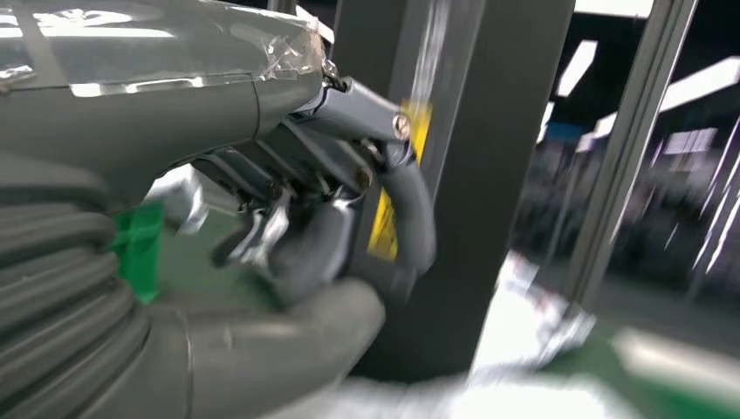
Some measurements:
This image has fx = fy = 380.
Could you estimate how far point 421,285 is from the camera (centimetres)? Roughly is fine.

26 centimetres

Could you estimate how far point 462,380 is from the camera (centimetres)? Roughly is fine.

25 centimetres

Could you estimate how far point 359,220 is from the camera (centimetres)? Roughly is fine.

27 centimetres

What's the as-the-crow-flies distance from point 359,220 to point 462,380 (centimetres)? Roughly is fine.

13 centimetres

